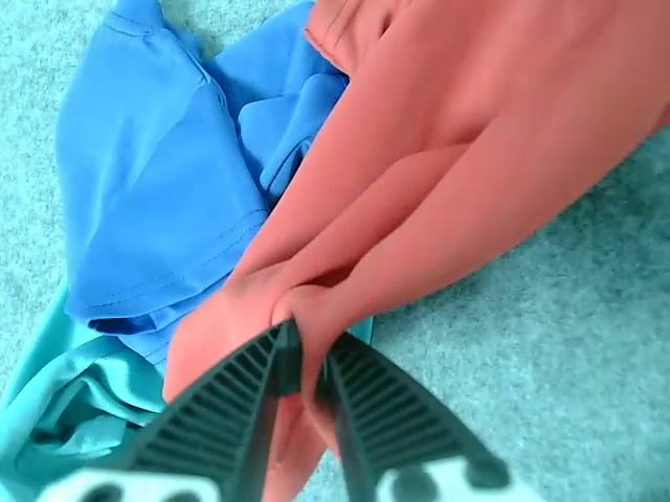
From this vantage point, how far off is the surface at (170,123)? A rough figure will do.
about 21 centimetres
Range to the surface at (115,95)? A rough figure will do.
about 23 centimetres
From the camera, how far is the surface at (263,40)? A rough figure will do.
about 21 centimetres
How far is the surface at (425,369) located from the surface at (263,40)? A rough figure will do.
about 16 centimetres
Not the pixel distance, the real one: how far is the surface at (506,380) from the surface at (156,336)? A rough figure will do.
about 14 centimetres
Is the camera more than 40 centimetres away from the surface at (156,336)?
no
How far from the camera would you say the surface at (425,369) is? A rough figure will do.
about 20 centimetres
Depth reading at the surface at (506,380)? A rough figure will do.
about 20 centimetres
